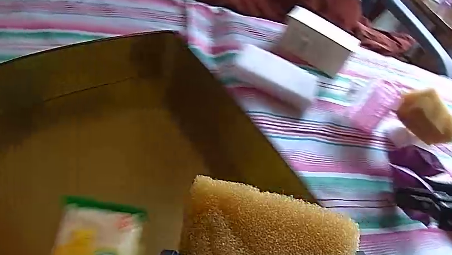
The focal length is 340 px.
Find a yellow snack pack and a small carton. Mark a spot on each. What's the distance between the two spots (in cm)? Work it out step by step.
Yellow snack pack: at (97, 237), depth: about 19.1 cm
Small carton: at (311, 38), depth: about 43.4 cm
Offset across the image: about 27.2 cm
Depth offset = 43.4 - 19.1 = 24.3 cm
Total distance = sqrt(offset across the image^2 + depth offset^2) = sqrt(27.2^2 + 24.3^2) = 36.5 cm
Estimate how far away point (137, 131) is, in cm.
28.1
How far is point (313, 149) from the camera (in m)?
0.348
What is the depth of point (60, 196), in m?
0.221
